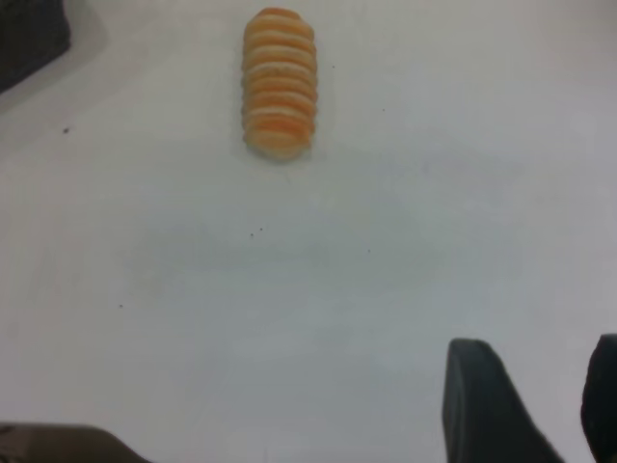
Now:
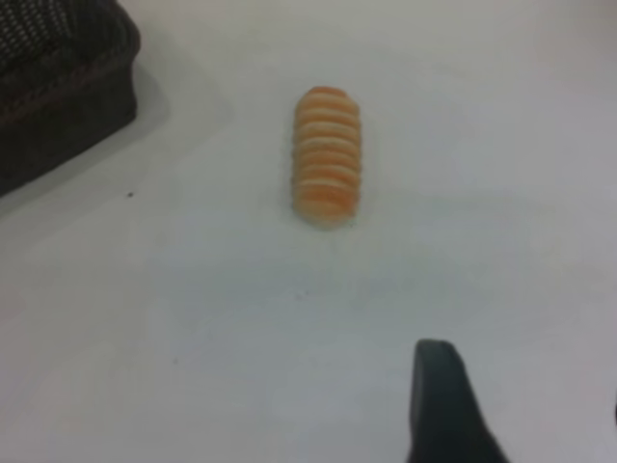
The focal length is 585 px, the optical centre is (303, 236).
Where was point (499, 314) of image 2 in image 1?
[461, 245]
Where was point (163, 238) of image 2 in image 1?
[104, 176]
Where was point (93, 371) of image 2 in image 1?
[33, 318]
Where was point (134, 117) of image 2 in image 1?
[69, 45]
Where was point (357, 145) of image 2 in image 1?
[312, 71]
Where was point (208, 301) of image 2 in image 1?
[156, 241]
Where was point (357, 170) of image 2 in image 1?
[312, 98]
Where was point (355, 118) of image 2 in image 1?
[309, 42]
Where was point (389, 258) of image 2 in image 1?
[348, 192]
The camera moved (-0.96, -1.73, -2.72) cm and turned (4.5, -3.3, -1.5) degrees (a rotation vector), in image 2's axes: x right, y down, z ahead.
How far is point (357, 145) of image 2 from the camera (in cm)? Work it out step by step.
Match in image 1: (312, 71)
Lens distortion: small
Without the rotation = (312, 71) rotated by (-4.5, 3.3, 1.5) degrees = (349, 120)
Disparity in y = 120 − 145 = -25 px
Pixels from centre = 120 − 236 = -116 px
Depth = (focal length × move down − pixels from centre × move ahead) ÷ disparity = (585 × (-1.73) − (-116) × (-2.72)) ÷ (-25) = (-1012.05 − 315.52) ÷ (-25) = -1327.57 ÷ (-25) = 53.1 cm
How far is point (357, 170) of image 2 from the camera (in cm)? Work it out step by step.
Match in image 1: (312, 98)
Lens distortion: small
Without the rotation = (312, 98) rotated by (-4.5, 3.3, 1.5) degrees = (348, 146)
Disparity in y = 146 − 170 = -24 px
Pixels from centre = 146 − 236 = -90 px
Depth = (focal length × move down − pixels from centre × move ahead) ÷ disparity = (585 × (-1.73) − (-90) × (-2.72)) ÷ (-24) = (-1012.05 − 244.8) ÷ (-24) = -1256.85 ÷ (-24) = 52.4 cm
